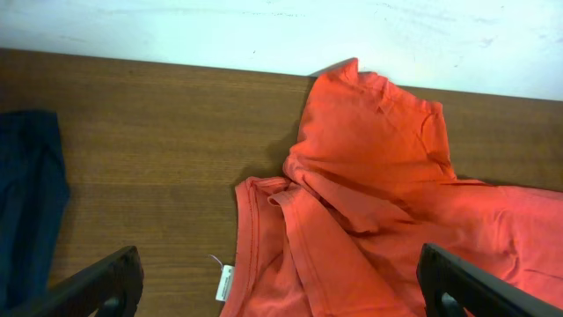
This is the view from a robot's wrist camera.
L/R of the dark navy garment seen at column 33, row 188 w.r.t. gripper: Left.
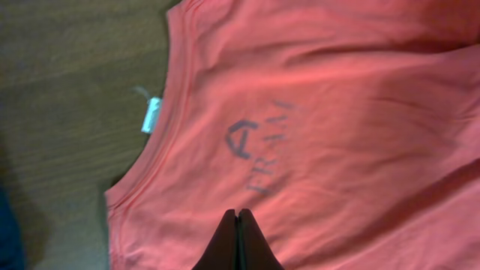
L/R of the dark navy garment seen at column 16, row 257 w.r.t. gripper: Left.
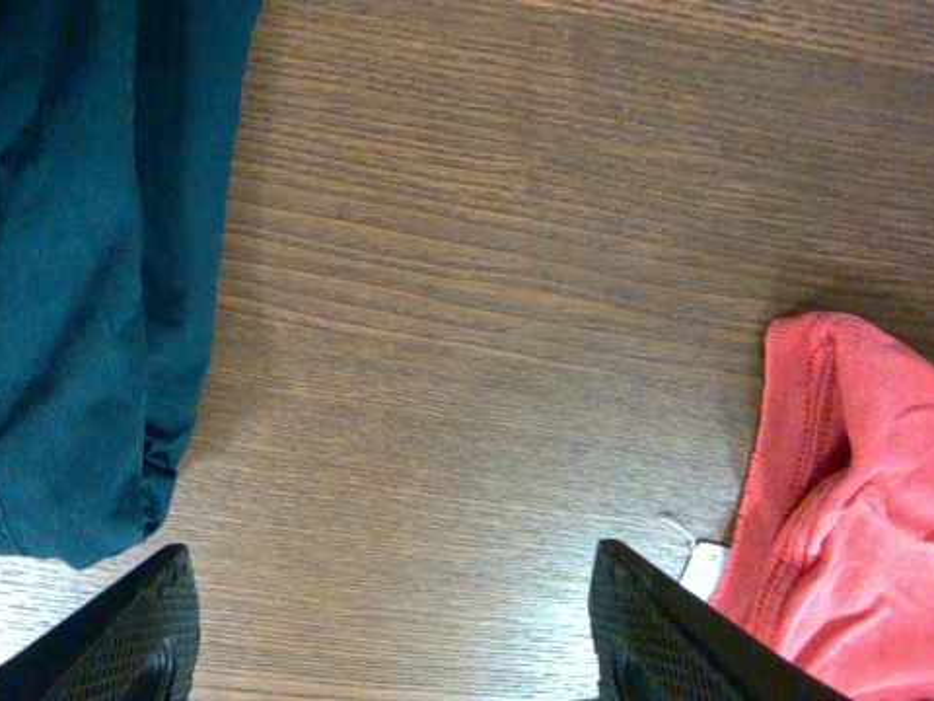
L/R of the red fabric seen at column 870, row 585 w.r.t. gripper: Right.
